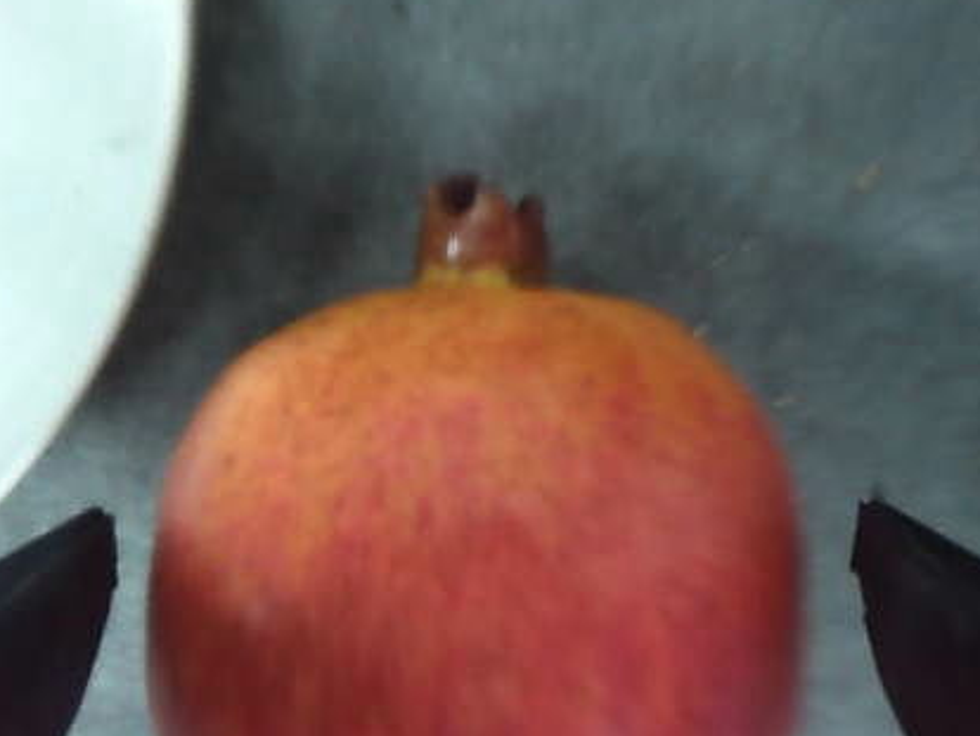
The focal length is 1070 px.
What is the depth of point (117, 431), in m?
0.171
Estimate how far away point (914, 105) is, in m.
0.156
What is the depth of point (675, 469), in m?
0.102
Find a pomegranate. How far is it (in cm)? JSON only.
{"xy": [474, 571], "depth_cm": 9.5}
